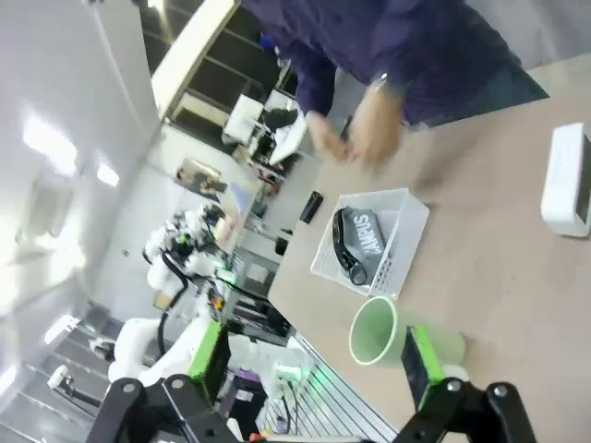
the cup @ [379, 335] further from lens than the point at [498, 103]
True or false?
False
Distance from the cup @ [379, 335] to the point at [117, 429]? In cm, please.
41.2 cm
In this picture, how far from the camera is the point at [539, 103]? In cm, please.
43.8 cm
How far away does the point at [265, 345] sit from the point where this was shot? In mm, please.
1072 mm
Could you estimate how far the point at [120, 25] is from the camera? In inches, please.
91.1 in
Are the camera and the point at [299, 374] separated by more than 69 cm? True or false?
True
